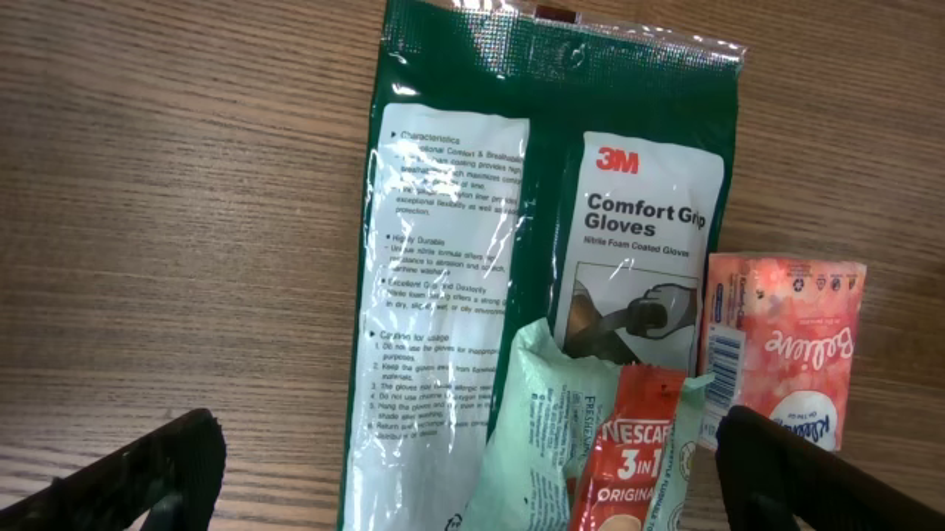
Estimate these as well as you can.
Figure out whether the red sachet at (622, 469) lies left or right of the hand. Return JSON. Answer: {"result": "right"}
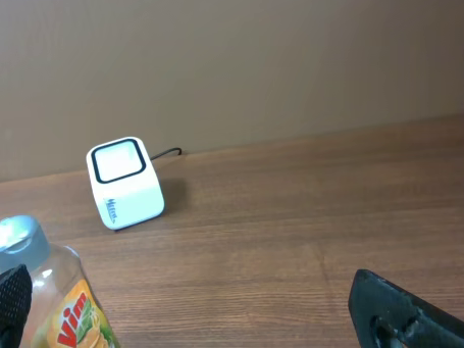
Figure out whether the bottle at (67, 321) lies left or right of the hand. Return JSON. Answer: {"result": "left"}
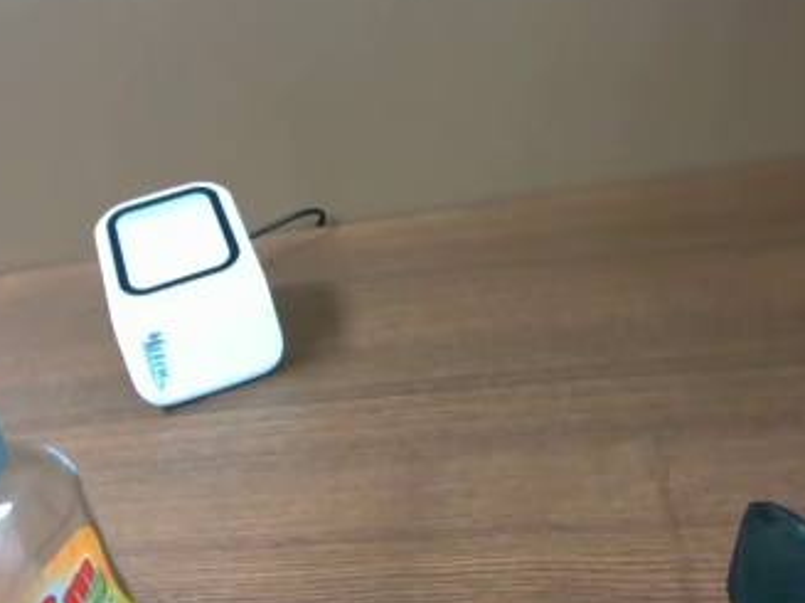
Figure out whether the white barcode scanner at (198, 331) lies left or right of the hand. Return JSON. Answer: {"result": "left"}
